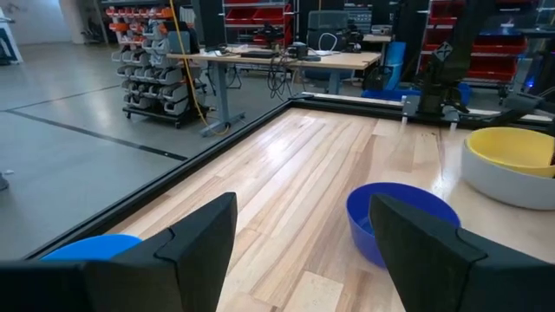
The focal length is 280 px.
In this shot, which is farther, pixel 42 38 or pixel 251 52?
pixel 42 38

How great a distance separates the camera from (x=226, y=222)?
0.092m

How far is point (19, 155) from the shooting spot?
2289mm

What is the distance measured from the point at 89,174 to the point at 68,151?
0.587 metres

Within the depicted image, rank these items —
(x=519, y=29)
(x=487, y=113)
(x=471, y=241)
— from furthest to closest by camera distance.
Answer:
(x=519, y=29)
(x=487, y=113)
(x=471, y=241)

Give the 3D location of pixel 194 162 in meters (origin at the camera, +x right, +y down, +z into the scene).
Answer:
(-0.149, 0.007, 0.490)

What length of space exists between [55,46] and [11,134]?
4077 mm

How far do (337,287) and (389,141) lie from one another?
1.312 ft

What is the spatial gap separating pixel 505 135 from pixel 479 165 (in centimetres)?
13.7

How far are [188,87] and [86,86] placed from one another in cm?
219.3

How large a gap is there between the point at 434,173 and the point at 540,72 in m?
3.937

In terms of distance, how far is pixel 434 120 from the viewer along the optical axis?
670mm

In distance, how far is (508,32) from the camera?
332.5cm

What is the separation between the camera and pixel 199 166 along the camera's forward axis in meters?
0.496

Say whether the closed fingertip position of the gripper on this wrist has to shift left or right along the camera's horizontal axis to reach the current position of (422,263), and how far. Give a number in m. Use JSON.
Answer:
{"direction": "right", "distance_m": 0.028}

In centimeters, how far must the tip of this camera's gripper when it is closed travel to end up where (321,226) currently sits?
26.3

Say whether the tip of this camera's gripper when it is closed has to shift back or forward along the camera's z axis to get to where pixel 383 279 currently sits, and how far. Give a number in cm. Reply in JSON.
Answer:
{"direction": "forward", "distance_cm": 17.7}

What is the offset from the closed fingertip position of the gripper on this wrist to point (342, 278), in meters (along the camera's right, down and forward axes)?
(0.054, 0.105, 0.179)

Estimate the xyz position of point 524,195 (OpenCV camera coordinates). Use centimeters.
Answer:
(32.5, 4.9, 36.9)

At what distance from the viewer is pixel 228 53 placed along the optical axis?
2605mm

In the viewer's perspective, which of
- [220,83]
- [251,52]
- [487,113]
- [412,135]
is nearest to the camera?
[412,135]

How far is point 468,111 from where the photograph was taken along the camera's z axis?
0.678 metres

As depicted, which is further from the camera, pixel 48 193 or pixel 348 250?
pixel 48 193

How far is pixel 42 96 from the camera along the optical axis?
3.697 metres

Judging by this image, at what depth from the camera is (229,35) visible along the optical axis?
4.707 meters

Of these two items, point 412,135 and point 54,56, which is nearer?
point 412,135

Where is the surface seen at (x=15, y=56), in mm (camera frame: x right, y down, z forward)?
(-4701, -1807, 4942)
